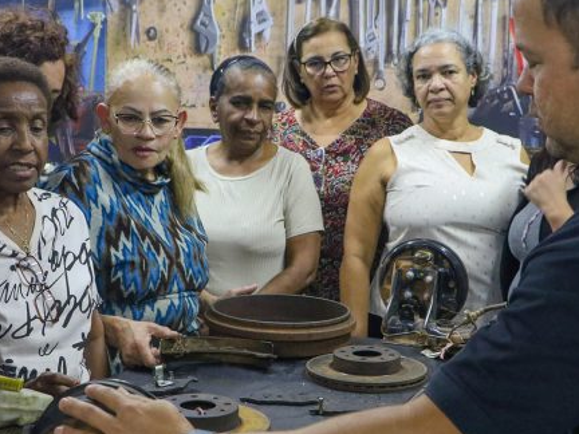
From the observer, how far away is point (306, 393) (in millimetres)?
2270

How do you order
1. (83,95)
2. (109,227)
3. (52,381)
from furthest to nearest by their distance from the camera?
(83,95) > (109,227) > (52,381)

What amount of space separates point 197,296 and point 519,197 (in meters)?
1.19

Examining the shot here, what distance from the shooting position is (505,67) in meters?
4.47

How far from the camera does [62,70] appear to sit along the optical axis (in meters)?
3.24

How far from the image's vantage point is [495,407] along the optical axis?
1.19m

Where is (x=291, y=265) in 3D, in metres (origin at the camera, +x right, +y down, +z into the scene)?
(0.01, 0.18, 3.42)

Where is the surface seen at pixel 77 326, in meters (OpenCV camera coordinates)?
(-0.53, 0.27, 2.33)

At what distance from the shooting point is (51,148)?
18.3 ft

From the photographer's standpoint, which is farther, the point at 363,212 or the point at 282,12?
the point at 282,12

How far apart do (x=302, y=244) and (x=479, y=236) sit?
0.66 meters

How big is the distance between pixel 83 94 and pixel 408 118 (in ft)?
7.32

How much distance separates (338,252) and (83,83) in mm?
2387

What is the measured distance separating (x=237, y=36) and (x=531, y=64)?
3847 millimetres

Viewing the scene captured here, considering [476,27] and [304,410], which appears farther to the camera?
[476,27]

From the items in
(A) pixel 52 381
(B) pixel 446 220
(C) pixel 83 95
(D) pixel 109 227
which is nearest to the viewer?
(A) pixel 52 381

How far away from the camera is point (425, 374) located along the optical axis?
7.92ft

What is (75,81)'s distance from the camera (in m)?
3.40

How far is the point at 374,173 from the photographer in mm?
3412

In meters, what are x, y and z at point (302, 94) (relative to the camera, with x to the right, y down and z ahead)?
(0.05, -0.51, 3.86)

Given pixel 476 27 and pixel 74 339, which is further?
pixel 476 27

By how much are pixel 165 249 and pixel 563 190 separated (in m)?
1.20

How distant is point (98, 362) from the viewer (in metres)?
2.57
